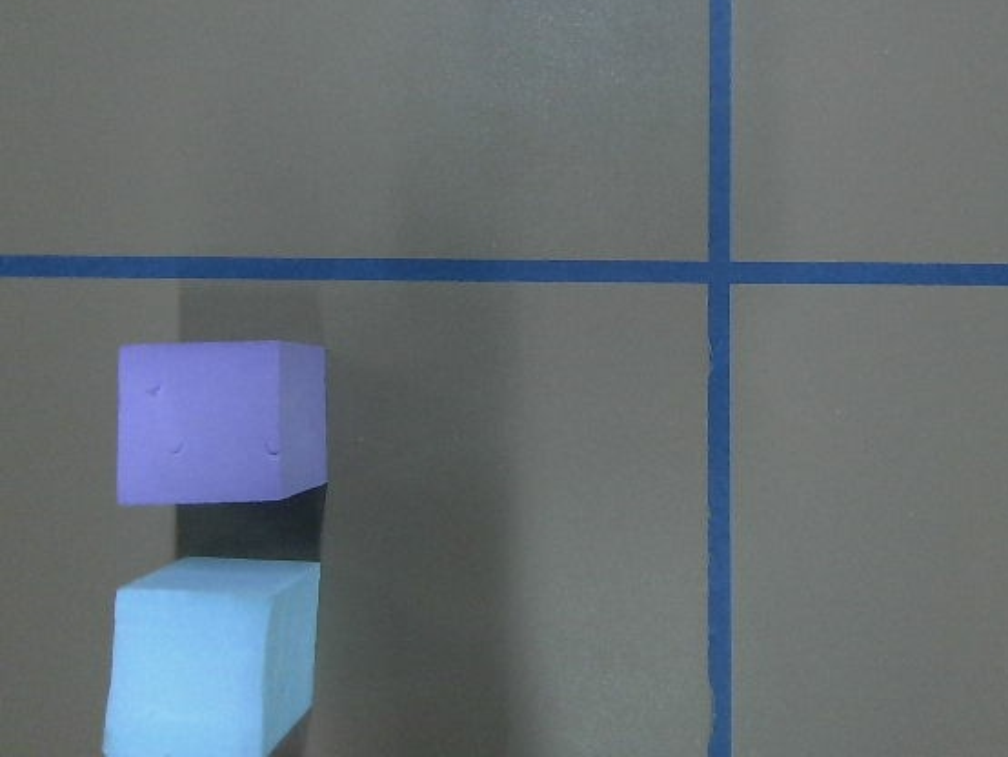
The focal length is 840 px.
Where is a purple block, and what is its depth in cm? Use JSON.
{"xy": [221, 424], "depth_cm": 31.7}
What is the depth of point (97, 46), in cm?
39.0
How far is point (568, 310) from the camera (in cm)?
38.3
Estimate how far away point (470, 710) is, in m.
0.369
